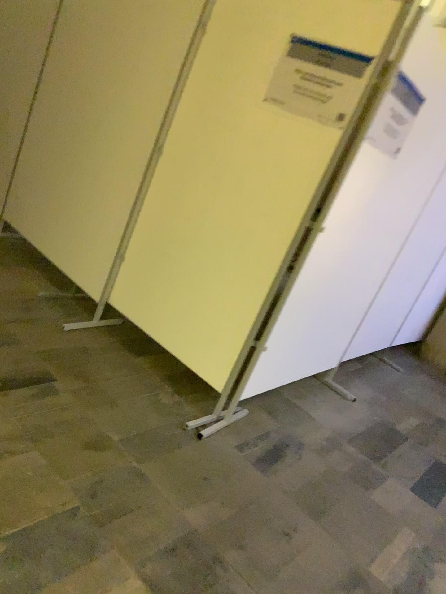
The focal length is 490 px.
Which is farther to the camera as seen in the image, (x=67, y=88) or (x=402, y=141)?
(x=67, y=88)

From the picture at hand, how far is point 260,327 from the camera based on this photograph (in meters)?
2.23

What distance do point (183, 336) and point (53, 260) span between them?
112 centimetres

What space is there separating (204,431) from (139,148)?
1462mm

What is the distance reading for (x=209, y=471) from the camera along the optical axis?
6.64 ft

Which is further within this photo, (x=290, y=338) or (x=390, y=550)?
(x=290, y=338)

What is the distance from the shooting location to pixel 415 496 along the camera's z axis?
8.16ft

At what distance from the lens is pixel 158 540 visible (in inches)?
63.1

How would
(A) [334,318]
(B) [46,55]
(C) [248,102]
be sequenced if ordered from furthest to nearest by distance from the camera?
(B) [46,55]
(A) [334,318]
(C) [248,102]

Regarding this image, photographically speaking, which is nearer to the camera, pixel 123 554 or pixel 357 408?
pixel 123 554

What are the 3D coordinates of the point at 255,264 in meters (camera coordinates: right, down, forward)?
(0.15, -0.12, 2.24)

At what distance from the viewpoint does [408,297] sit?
398 cm

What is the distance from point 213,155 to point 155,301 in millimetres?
807

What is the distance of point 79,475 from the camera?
1722 mm

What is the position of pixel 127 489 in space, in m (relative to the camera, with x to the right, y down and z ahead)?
(-0.34, 0.71, 1.75)

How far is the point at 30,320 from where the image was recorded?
2.56 meters

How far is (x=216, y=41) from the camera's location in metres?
2.34

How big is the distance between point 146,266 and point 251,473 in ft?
3.85

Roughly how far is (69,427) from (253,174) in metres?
1.33

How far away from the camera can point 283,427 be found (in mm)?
2594

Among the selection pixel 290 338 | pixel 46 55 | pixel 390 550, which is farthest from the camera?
pixel 46 55

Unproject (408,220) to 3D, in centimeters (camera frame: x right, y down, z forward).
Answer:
(112, -42, 296)

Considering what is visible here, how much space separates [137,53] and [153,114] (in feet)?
1.22
